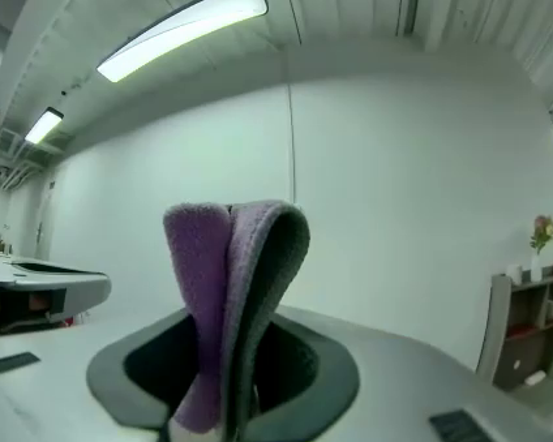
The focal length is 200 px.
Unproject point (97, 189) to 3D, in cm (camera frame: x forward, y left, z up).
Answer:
(139.6, 172.1, 28.0)

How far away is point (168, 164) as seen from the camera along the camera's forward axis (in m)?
1.213

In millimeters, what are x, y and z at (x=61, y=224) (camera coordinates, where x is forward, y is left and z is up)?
(1521, 2566, -121)

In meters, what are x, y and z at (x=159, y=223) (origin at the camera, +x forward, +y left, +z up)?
(1.149, 0.760, -0.030)

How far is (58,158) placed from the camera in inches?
75.03

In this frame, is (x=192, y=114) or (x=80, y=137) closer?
(x=192, y=114)

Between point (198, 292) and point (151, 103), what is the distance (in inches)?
80.89

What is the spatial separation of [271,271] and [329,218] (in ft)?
2.900

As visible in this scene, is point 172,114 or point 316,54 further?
point 172,114

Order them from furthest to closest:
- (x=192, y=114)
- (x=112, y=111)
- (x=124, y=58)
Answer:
(x=112, y=111)
(x=192, y=114)
(x=124, y=58)

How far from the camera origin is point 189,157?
1178 millimetres

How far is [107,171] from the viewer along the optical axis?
139.5 centimetres

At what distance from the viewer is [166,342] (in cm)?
6.5

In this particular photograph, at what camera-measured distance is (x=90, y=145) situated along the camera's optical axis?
1.600m

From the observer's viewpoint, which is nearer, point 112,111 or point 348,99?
point 348,99

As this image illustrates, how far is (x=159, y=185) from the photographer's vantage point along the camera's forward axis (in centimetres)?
120.0

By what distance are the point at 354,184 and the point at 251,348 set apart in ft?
3.127

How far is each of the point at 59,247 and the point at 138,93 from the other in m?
2.092

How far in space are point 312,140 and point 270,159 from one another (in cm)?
24.4

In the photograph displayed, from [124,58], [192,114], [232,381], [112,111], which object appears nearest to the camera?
[232,381]

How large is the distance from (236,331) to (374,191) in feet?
3.166

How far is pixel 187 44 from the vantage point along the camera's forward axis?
1.038 m

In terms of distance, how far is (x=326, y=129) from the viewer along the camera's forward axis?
3.280 ft
